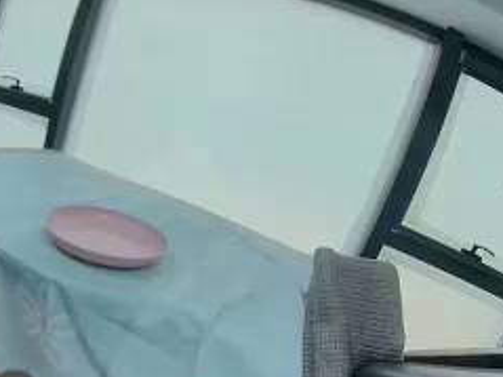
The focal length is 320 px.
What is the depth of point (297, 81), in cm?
127.1
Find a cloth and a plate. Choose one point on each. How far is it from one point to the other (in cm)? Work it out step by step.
Cloth: pixel (354, 327), depth ~ 13.4 cm
Plate: pixel (106, 239), depth ~ 64.0 cm
Offset across the image ~ 27.9 cm
Depth offset = 64.0 - 13.4 = 50.6 cm
Straight-line distance = sqrt(offset across the image**2 + depth offset**2) = sqrt(27.9**2 + 50.6**2) = 57.8 cm
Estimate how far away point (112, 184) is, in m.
1.079
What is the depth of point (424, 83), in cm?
111.5
